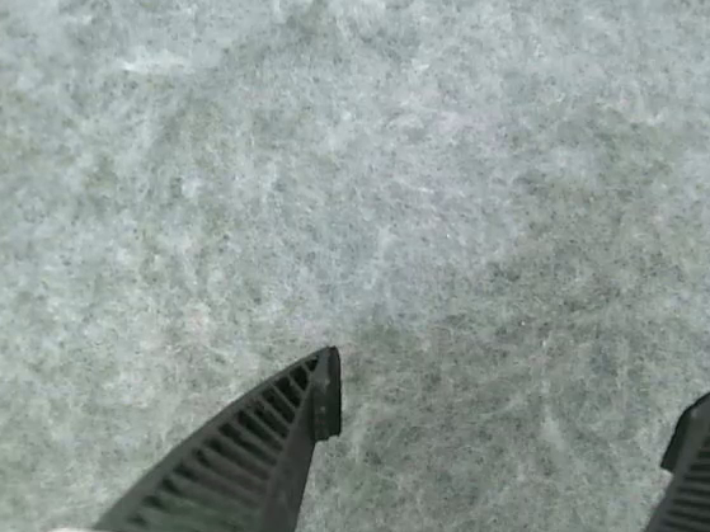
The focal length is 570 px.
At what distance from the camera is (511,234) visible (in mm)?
160

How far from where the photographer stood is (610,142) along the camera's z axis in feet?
0.551

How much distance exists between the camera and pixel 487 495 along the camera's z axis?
0.468 feet

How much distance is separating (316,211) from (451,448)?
72 mm

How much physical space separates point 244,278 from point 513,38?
108 mm

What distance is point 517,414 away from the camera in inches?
5.82

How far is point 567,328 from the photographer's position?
6.08 inches

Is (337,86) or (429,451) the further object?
(337,86)

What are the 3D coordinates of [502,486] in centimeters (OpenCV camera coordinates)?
(3.7, 5.6, 14.3)

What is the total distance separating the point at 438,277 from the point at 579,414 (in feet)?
0.170

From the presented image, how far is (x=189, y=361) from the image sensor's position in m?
0.146

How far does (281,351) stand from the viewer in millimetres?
148

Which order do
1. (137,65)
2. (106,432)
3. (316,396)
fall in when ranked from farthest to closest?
(137,65) > (106,432) > (316,396)

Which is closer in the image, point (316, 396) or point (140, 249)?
point (316, 396)

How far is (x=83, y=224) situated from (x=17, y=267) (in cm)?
1.9

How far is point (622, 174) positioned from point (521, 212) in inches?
1.33

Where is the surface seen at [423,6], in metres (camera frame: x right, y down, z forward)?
(0.021, -0.078, 0.174)

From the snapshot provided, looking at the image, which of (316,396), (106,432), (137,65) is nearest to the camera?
(316,396)

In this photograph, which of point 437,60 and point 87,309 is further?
point 437,60

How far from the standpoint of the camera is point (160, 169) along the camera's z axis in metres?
0.156

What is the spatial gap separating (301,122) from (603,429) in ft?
0.384

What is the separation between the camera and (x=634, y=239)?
16.2cm

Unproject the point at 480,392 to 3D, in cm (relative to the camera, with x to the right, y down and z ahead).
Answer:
(3.3, 3.3, 14.9)
